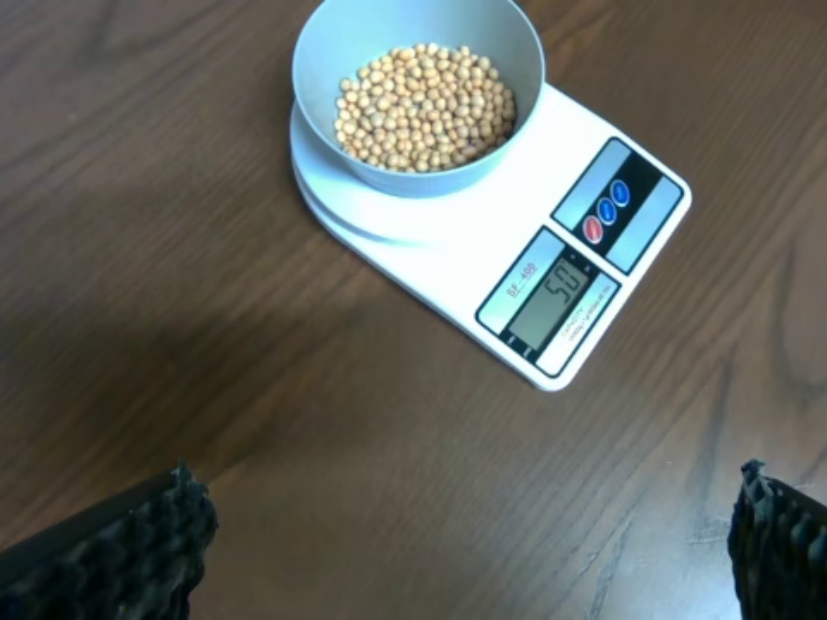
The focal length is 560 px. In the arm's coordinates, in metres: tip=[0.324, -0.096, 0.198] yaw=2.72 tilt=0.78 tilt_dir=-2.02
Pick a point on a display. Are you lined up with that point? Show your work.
Display: pixel (553, 298)
Spot straight below the gripper: (461, 500)
Gap right in the image ≈ 0.049 m
Gap up in the image ≈ 0.105 m
Image right, in the arm's axes = (cos(yaw), sin(yaw)) = (cos(2.72), sin(2.72)) = (-0.912, 0.409)
Image up, in the arm's axes = (-sin(yaw), cos(yaw)) = (-0.409, -0.912)
Move = gap right × image right + gap up × image up = 0.049 × (-0.912, 0.409) + 0.105 × (-0.409, -0.912) = (-0.088, -0.076) m
New position = tip + move = (0.324, -0.096) + (-0.088, -0.076) = (0.236, -0.172) m
Length of the move = √((-0.088)² + (-0.076)²) = 0.116 m
Lined up (within 0.02 m)? 0.116 ≥ 0.02, so no
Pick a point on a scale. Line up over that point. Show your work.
Scale: pixel (524, 252)
Spot straight below the gripper: (461, 500)
Gap right in the image ≈ 0.033 m
Gap up in the image ≈ 0.130 m
Image right, in the arm's axes = (cos(yaw), sin(yaw)) = (cos(2.72), sin(2.72)) = (-0.912, 0.409)
Image up, in the arm's axes = (-sin(yaw), cos(yaw)) = (-0.409, -0.912)
Move = gap right × image right + gap up × image up = 0.033 × (-0.912, 0.409) + 0.130 × (-0.409, -0.912) = (-0.083, -0.105) m
New position = tip + move = (0.324, -0.096) + (-0.083, -0.105) = (0.241, -0.201) m
Length of the move = √((-0.083)² + (-0.105)²) = 0.134 m
Lined up to begin with (within 0.02 m)? 0.134 ≥ 0.02, so no
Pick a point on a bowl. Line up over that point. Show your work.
Bowl: pixel (355, 28)
Spot straight below the gripper: (461, 500)
Gap right in the image ≈ -0.059 m
Gap up in the image ≈ 0.234 m
Image right, in the arm's axes = (cos(yaw), sin(yaw)) = (cos(2.72), sin(2.72)) = (-0.912, 0.409)
Image up, in the arm's axes = (-sin(yaw), cos(yaw)) = (-0.409, -0.912)
Move = gap right × image right + gap up × image up = -0.059 × (-0.912, 0.409) + 0.234 × (-0.409, -0.912) = (-0.042, -0.238) m
New position = tip + move = (0.324, -0.096) + (-0.042, -0.238) = (0.282, -0.334) m
Length of the move = √((-0.042)² + (-0.238)²) = 0.242 m
Lined up to begin with (within 0.02 m)? 0.242 ≥ 0.02, so no
